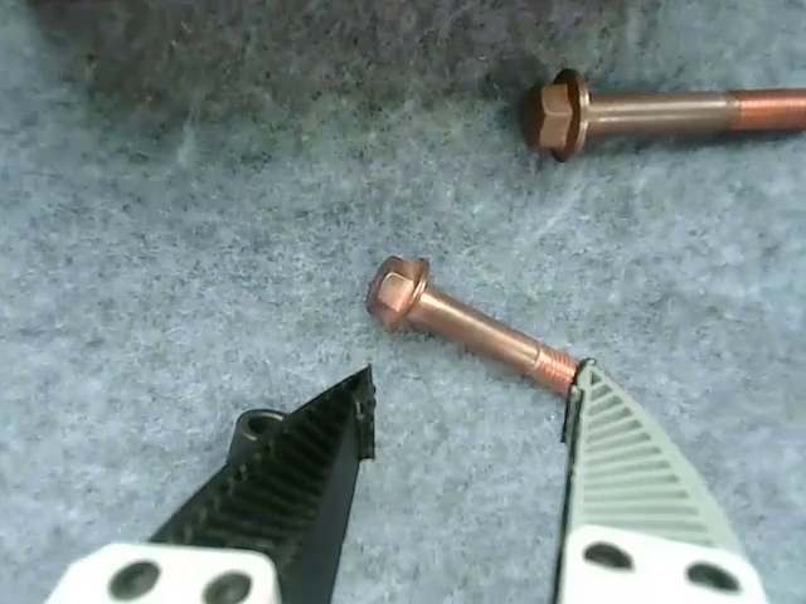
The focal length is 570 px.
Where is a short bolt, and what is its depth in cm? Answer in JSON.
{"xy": [461, 326], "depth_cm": 14.6}
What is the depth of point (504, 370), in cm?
15.5
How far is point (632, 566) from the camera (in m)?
0.07
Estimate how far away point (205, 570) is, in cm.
7.3
